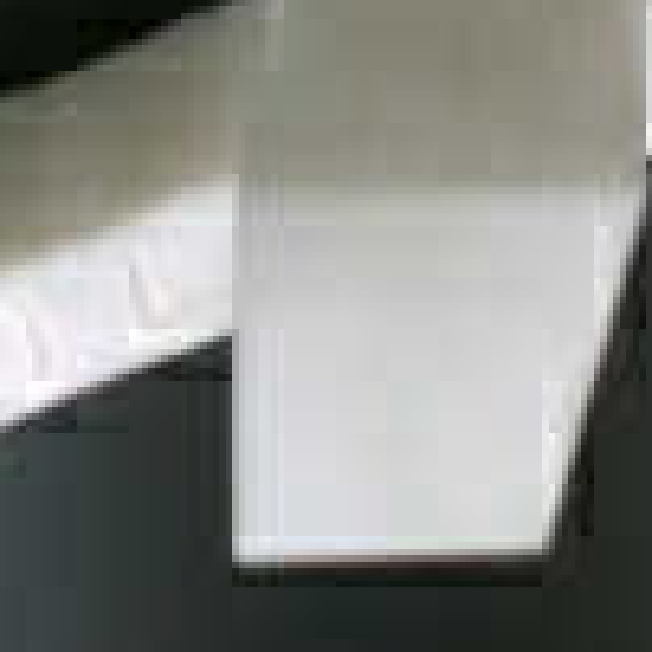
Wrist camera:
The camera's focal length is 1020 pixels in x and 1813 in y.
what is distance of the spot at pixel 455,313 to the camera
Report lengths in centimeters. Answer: approx. 9.3 cm
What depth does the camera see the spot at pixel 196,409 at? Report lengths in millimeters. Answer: approx. 252 mm
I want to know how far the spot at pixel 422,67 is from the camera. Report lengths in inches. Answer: approx. 3.6 in
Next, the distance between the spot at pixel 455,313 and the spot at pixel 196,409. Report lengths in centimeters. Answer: approx. 16.5 cm
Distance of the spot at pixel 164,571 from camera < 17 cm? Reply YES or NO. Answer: NO
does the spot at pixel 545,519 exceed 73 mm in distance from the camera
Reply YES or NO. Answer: YES
